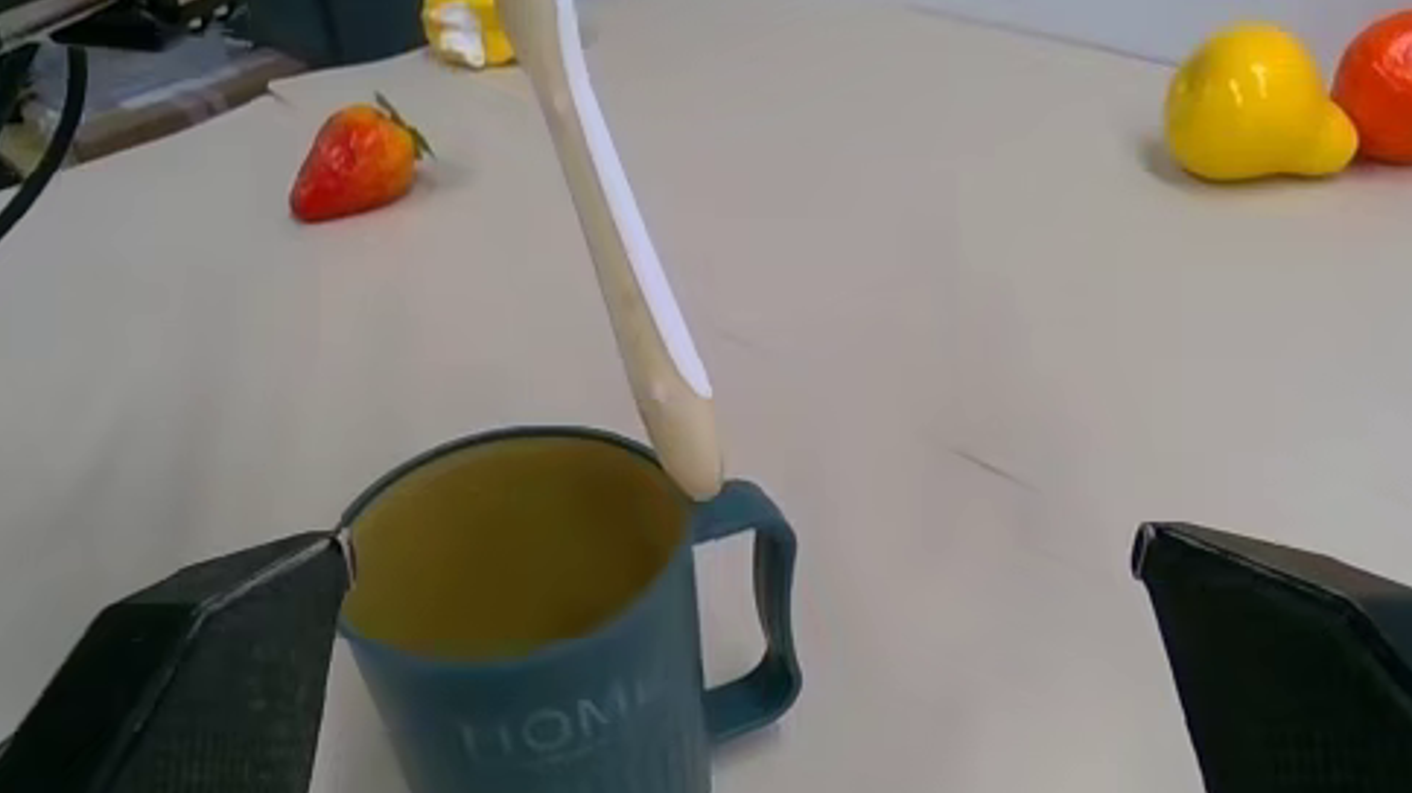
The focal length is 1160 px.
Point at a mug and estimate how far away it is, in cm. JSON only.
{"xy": [582, 695], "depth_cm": 21.5}
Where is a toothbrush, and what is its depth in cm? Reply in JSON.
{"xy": [666, 368], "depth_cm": 20.8}
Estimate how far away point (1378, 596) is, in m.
0.075
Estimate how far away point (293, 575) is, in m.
0.090
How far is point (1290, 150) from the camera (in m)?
0.504
